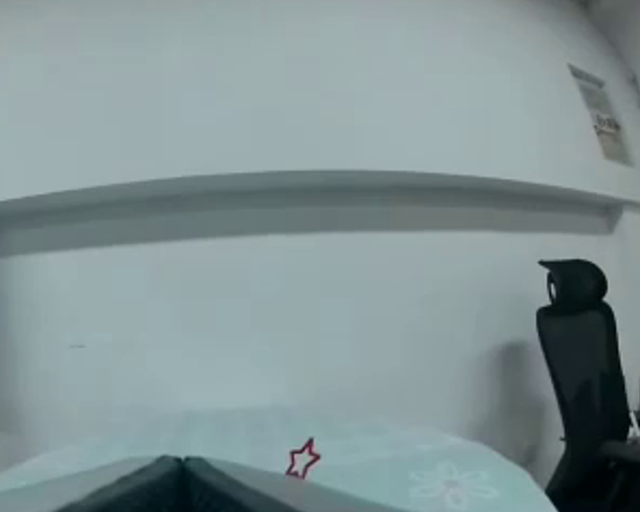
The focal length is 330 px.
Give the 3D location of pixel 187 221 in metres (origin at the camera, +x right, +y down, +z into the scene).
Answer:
(-0.438, -0.126, 1.049)

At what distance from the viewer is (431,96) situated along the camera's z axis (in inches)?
50.96

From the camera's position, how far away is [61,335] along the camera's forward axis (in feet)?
2.716

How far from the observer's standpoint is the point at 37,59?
838 millimetres

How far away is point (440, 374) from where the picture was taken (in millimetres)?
1260

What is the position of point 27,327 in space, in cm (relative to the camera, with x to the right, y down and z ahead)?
(-97.1, 23.3, 78.6)

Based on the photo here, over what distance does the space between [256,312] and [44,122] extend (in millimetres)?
992

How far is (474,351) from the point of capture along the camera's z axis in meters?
1.331

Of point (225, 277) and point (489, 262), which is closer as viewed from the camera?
point (225, 277)

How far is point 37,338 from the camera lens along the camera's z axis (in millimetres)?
794

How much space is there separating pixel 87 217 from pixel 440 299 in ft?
4.376

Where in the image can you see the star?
[303, 459]

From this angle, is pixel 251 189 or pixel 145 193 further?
pixel 251 189

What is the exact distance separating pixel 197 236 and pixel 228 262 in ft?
0.449

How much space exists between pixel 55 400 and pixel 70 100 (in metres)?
1.073

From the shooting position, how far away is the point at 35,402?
74.7 centimetres

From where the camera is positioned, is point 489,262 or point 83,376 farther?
point 489,262

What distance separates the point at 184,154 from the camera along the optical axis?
3.068ft
